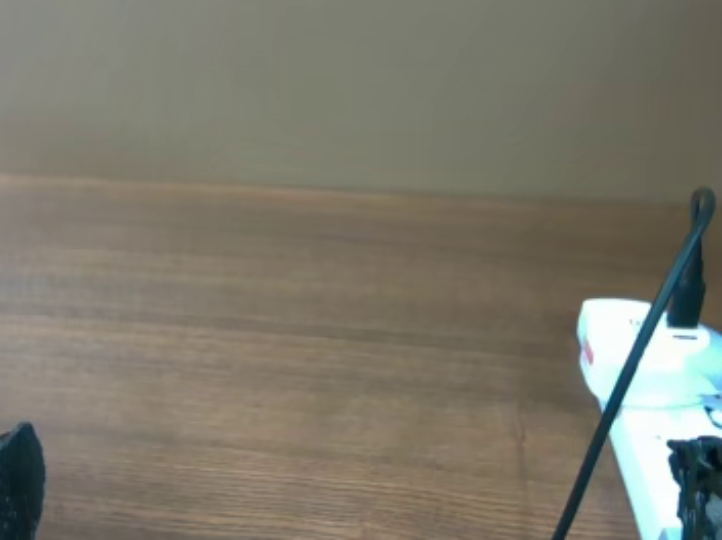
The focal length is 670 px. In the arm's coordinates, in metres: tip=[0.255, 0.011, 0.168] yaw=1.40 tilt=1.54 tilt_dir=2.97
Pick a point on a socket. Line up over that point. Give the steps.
Socket: pixel (680, 420)
Where the gripper would land: below the picture
Offset right in the picture ≈ 0.157 m
Offset up in the picture ≈ 0.177 m
Picture right, in the arm's axes = (cos(yaw), sin(yaw)) = (cos(1.40), sin(1.40)) = (0.170, 0.985)
Picture up, in the arm's axes = (-sin(yaw), cos(yaw)) = (-0.985, 0.170)
Move = offset right × picture right + offset up × picture up = 0.157 × (0.170, 0.985) + 0.177 × (-0.985, 0.170) = (-0.148, 0.185) m
Goal = tip + move = (0.255, 0.011) + (-0.148, 0.185) = (0.107, 0.196) m
Length of the move = √((-0.148)² + 0.185²) = 0.237 m
Lined up before the move (within 0.02 m)? 0.237 ≥ 0.02, so no
